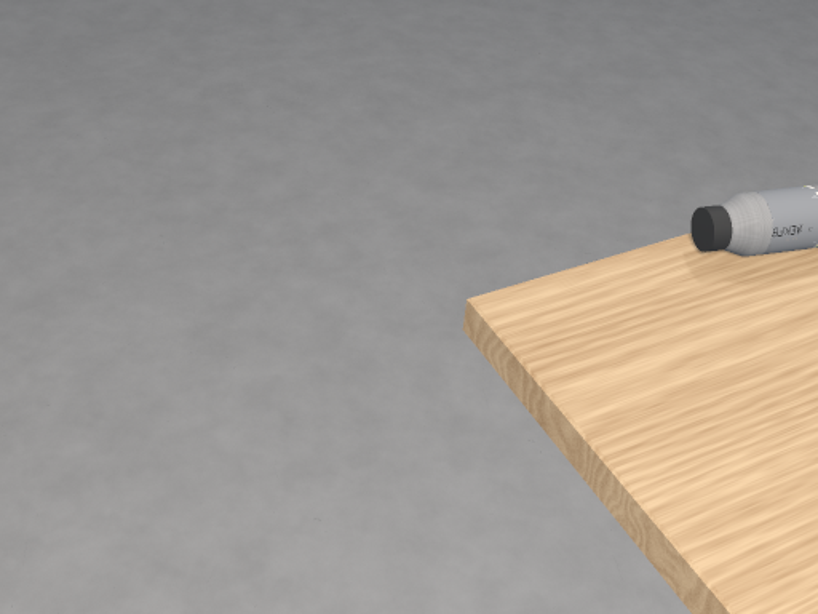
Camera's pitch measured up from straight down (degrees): 49
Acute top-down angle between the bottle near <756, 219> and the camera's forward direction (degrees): 71
